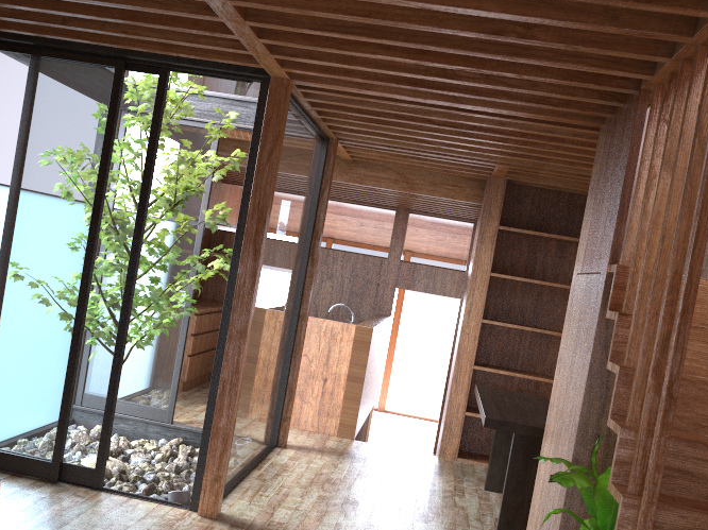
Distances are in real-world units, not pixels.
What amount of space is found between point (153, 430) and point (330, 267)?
12.1 ft

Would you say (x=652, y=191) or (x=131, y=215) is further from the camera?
(x=131, y=215)

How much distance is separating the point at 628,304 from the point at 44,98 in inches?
126

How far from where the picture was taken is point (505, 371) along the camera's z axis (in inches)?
298

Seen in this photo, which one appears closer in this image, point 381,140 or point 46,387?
point 46,387

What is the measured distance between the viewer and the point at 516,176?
297 inches

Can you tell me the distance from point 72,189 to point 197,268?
1.13 metres

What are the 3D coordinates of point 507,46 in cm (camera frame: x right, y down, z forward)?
(58, -82, 362)

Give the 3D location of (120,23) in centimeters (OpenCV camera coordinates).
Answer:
(-108, -112, 435)

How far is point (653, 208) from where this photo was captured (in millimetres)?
3299

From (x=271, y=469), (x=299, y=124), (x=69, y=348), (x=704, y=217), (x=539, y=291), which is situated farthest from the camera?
(x=539, y=291)

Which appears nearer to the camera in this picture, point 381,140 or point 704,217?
point 704,217

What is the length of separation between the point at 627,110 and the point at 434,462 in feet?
13.2

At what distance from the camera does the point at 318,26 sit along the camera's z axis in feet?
12.1

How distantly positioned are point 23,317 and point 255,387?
1.50 meters

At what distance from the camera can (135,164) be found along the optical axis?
496cm

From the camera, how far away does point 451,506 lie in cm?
603

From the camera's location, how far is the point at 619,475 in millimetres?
2992

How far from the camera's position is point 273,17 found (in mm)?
3711

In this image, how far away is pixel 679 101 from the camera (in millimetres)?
3273

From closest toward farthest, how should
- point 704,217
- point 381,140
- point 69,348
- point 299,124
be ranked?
point 704,217
point 69,348
point 299,124
point 381,140

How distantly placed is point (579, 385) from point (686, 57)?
1391 millimetres

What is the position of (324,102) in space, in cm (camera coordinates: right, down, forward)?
(-17, -91, 534)
